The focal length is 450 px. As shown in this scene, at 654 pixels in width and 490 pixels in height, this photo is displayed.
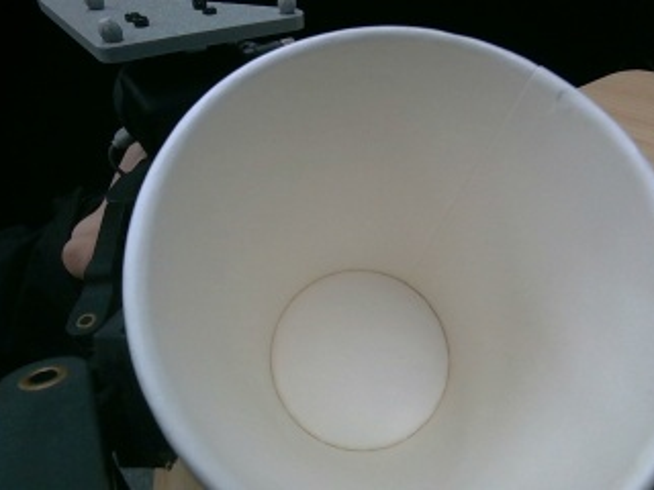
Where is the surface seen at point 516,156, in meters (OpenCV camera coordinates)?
(0.034, -0.016, 0.077)

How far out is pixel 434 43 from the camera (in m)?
0.07

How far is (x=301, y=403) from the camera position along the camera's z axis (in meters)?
0.11

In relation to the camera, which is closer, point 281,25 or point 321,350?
point 321,350

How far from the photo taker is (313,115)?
7.8 centimetres

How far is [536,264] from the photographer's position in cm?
8.0

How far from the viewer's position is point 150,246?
0.199 ft

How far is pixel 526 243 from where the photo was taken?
8.1 centimetres

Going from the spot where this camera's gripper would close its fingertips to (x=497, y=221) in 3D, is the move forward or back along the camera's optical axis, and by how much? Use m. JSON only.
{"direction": "back", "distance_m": 0.026}

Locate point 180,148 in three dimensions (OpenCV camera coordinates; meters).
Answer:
(-0.021, -0.014, 0.064)

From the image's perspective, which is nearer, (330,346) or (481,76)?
(481,76)

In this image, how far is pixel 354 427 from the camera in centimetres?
11.0

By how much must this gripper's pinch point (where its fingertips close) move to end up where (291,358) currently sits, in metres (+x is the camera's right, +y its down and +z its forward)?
(-0.023, 0.022, 0.000)

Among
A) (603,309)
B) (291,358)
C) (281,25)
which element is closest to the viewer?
(603,309)

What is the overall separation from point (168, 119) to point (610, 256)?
0.400 ft

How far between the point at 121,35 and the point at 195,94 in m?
0.02

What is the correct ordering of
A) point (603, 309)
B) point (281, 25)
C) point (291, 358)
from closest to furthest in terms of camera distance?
1. point (603, 309)
2. point (291, 358)
3. point (281, 25)

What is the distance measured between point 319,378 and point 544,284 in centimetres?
6.0

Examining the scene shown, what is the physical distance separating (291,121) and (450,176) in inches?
1.32

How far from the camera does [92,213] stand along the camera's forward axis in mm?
215

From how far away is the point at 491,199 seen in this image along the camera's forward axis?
3.33 inches

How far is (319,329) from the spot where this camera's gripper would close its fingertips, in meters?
0.02

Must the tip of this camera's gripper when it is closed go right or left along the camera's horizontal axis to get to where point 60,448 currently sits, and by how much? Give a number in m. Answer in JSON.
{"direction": "left", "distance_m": 0.044}

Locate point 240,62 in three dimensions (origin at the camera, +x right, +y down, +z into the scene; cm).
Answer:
(-2.8, -6.0, 14.6)

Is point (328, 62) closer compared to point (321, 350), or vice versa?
point (328, 62)

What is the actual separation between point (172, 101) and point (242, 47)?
32mm

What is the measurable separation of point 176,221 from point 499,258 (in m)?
0.06
